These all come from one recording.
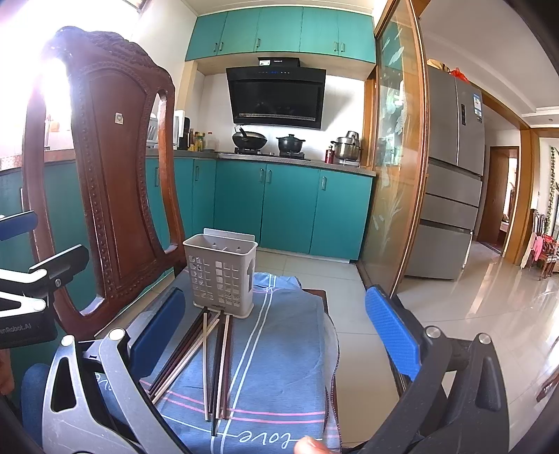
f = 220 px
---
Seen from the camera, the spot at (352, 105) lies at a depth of 1.84 meters.
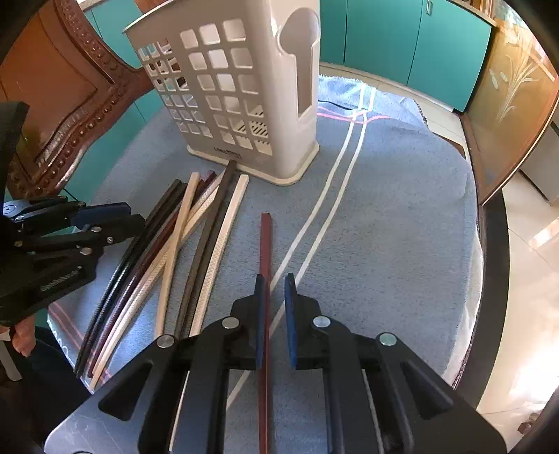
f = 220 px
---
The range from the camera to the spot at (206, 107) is 0.13 meters.
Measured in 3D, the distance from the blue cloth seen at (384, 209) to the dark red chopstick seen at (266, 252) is 0.09 meters.
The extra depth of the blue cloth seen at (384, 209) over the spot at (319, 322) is 0.07 meters.
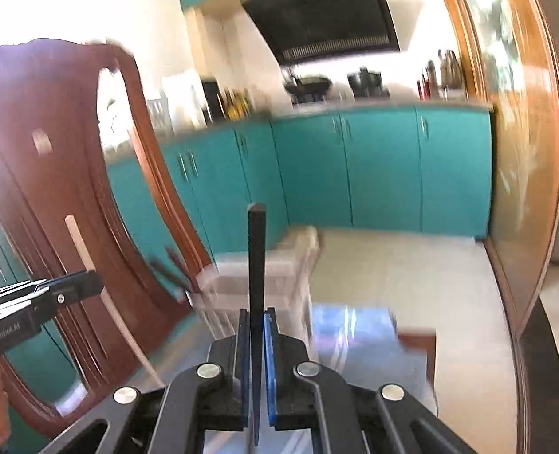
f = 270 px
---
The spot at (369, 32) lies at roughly 1.36 meters from the camera.
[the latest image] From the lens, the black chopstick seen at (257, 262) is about 0.10 meters away.
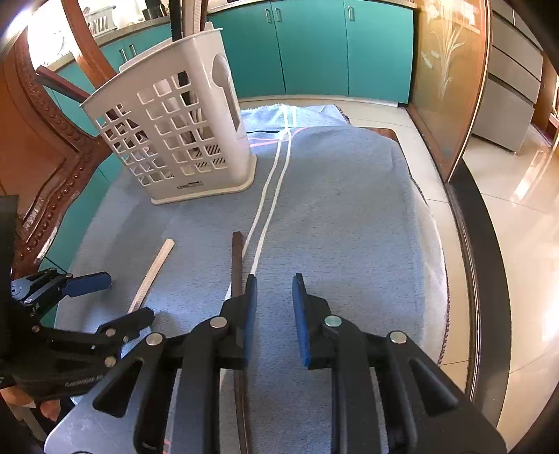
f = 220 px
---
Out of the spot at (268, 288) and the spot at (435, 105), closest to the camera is the spot at (268, 288).
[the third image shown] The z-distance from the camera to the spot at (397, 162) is 1.33 meters.
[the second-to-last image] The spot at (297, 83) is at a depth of 1.47 meters.
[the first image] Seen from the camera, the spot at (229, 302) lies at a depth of 0.42 meters.
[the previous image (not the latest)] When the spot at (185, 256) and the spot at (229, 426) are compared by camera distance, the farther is the spot at (185, 256).
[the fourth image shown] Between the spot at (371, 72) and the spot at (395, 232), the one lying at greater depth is the spot at (371, 72).
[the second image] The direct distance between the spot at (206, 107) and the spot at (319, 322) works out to 0.15 meters.
